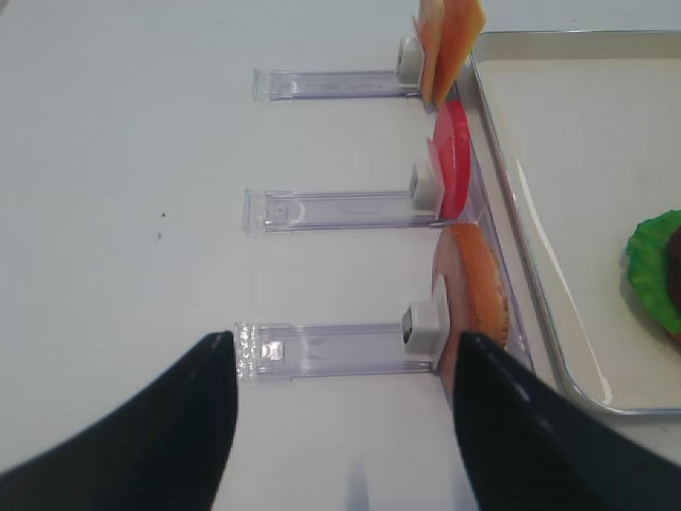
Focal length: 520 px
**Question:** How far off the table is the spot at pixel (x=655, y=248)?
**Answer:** 0.8 in

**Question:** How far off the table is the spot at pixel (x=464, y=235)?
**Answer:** 3.5 in

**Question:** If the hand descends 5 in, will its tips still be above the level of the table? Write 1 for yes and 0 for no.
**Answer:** 1

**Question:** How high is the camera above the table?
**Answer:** 12.4 in

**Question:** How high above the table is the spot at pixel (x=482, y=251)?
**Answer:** 3.8 in

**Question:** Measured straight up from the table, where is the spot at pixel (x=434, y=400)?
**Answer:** 0.0 in

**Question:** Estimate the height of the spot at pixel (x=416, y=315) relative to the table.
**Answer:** 1.7 in

